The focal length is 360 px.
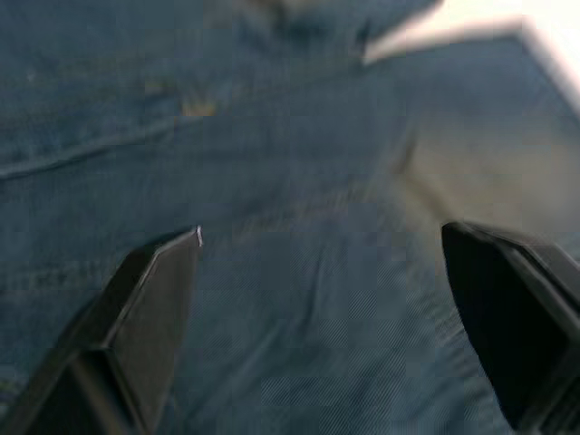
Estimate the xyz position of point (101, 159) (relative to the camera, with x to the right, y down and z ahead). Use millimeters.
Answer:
(-124, -37, 230)

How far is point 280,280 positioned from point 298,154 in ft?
0.326

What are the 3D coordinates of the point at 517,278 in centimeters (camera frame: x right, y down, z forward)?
(4.3, 1.2, 6.8)

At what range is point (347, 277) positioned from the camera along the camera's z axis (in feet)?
0.711

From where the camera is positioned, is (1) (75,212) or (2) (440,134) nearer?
(1) (75,212)

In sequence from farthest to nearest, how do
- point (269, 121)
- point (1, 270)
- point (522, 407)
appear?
point (269, 121), point (1, 270), point (522, 407)

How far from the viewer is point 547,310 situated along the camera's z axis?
0.200 ft

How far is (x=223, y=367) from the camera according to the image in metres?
0.179

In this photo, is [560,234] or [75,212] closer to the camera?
[75,212]

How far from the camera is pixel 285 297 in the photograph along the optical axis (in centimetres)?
20.2

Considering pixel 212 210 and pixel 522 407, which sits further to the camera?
pixel 212 210

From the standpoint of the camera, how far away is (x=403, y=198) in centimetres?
26.1

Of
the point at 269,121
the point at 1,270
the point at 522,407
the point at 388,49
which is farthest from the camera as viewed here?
the point at 388,49

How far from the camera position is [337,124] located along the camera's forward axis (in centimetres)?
28.5

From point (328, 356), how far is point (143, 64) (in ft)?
0.835

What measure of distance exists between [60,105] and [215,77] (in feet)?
0.371

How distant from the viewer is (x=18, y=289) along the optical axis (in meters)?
0.182

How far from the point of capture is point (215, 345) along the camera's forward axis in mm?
183

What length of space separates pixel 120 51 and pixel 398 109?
0.236 m

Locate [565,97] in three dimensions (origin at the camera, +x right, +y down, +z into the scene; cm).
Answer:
(30.3, -13.1, 39.2)

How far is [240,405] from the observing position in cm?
17.1

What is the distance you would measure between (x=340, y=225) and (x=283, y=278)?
0.056 m

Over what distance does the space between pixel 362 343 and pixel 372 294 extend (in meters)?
0.031
